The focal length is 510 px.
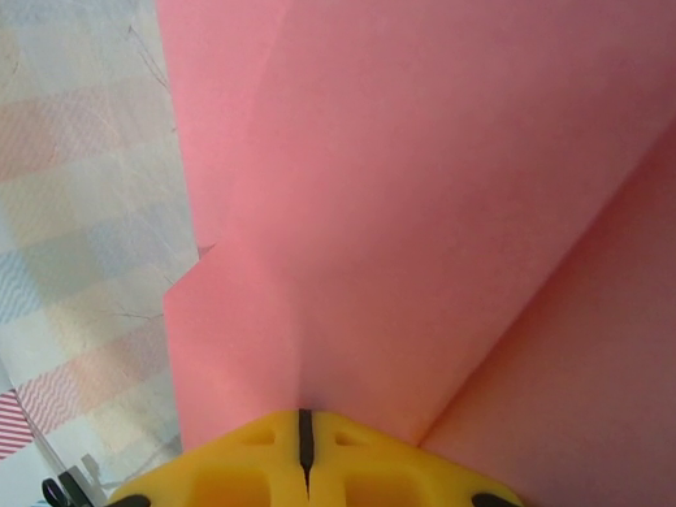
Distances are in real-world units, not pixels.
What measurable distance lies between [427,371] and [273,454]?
25mm

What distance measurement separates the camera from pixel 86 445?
1.089 ft

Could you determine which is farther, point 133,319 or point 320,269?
point 133,319

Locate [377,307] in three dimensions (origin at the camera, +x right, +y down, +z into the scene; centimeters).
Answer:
(0.5, 0.7, 6.9)

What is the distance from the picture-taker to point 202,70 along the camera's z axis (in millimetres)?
77

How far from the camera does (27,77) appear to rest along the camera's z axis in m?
0.137

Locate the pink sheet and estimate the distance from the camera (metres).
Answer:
[451, 193], 0.054 metres

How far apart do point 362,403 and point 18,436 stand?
0.733 m

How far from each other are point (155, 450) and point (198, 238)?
0.130m

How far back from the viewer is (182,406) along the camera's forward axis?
13.9cm

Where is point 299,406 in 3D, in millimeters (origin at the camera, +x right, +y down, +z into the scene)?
(-7, 28, 95)

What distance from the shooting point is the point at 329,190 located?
0.067m

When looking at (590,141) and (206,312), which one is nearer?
(590,141)

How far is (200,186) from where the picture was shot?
9.0cm

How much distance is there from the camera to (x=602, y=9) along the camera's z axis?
3.9cm

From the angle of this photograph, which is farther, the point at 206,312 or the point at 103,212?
the point at 103,212

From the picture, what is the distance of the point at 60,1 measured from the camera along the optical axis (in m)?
0.104

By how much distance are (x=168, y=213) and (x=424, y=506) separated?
0.074 m
